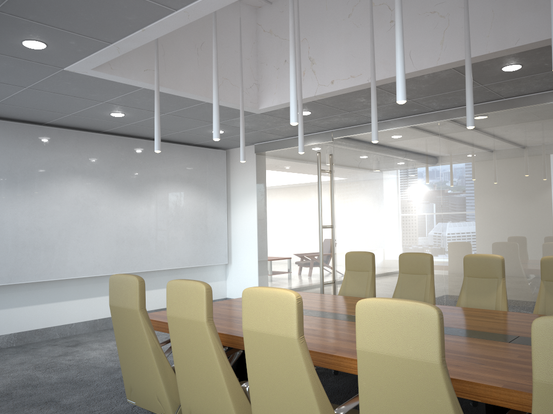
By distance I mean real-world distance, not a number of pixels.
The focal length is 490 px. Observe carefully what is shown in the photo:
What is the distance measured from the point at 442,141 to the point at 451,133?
179 mm

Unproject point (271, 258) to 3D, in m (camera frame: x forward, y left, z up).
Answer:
(9.90, 0.09, -1.04)

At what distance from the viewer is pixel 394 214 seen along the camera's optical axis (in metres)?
8.07

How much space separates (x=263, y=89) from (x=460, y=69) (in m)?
2.79

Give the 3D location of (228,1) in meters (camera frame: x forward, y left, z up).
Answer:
(3.74, 0.37, 1.57)

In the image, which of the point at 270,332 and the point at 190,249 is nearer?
the point at 270,332

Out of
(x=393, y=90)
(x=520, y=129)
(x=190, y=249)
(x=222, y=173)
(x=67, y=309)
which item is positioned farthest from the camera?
(x=222, y=173)

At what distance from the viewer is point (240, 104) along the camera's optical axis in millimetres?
6491

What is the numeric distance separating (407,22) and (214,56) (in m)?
2.34

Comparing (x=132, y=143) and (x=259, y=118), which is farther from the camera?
(x=132, y=143)

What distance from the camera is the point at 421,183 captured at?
7.76 m

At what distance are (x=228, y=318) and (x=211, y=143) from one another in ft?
19.7

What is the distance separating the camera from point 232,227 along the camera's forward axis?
1074cm

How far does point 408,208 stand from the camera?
7.91 meters

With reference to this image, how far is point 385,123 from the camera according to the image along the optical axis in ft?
26.8

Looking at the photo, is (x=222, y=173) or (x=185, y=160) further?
(x=222, y=173)

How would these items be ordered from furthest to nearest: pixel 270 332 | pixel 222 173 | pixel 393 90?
pixel 222 173
pixel 393 90
pixel 270 332

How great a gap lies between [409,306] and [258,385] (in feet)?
4.02

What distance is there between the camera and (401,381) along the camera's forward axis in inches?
89.9

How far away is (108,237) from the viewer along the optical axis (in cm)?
855

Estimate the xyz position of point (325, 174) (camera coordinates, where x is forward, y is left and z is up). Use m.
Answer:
(9.04, -0.90, 0.61)

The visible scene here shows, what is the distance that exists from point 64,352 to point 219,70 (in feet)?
15.1

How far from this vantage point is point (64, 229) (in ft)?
26.2
